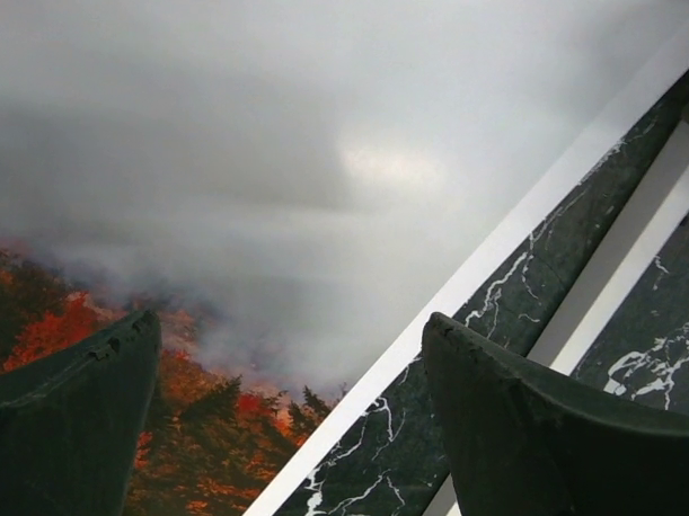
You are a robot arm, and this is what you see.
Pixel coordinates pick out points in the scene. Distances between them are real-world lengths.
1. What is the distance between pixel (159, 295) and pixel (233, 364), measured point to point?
4.8 centimetres.
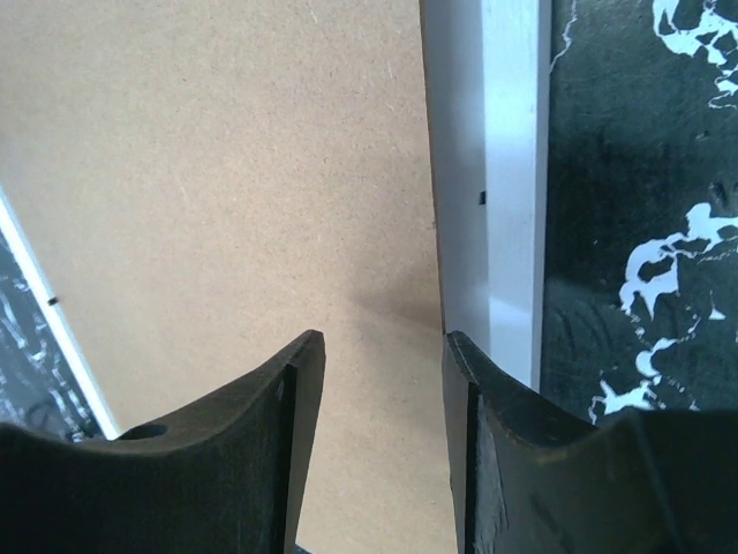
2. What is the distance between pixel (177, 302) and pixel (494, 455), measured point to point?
23.4 centimetres.
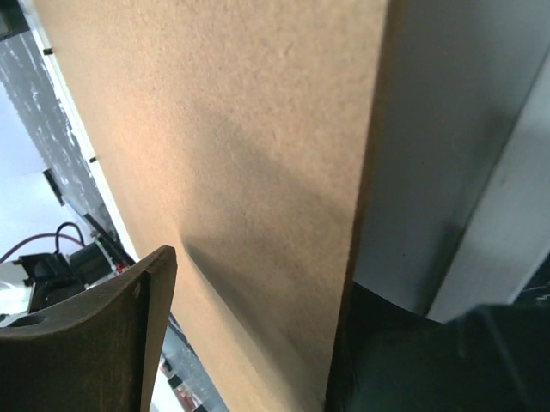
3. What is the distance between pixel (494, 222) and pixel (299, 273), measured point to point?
5.2 centimetres.
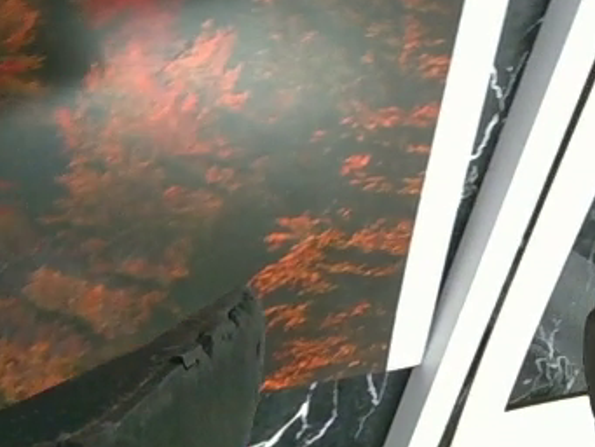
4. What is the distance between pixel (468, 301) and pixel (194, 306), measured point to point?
10.2 centimetres.
